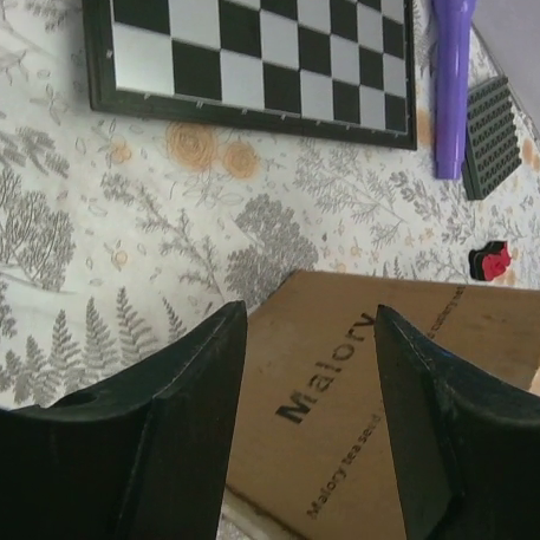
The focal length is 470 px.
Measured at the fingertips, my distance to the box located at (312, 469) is 10.3 cm.
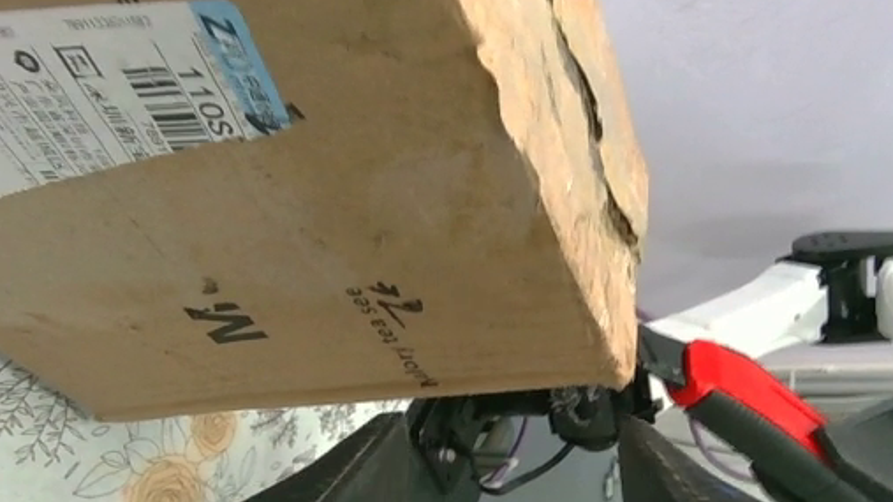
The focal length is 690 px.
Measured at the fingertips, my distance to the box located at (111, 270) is 12.0 cm.
